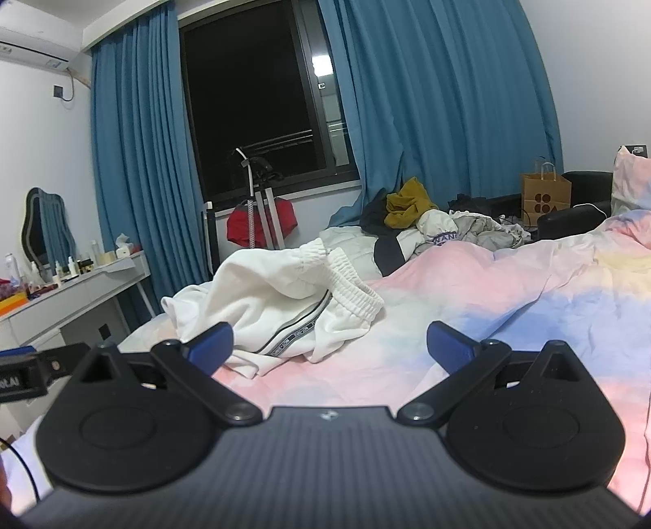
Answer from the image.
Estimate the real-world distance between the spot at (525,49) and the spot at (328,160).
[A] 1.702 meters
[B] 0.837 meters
A
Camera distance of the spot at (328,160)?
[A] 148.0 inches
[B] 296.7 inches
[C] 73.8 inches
C
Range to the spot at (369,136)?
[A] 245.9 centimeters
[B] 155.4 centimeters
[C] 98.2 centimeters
B
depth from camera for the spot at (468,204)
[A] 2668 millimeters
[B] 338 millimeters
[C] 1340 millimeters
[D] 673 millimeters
C
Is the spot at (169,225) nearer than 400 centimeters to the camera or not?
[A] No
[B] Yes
B
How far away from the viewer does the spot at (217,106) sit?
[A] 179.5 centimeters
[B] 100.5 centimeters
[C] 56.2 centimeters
A
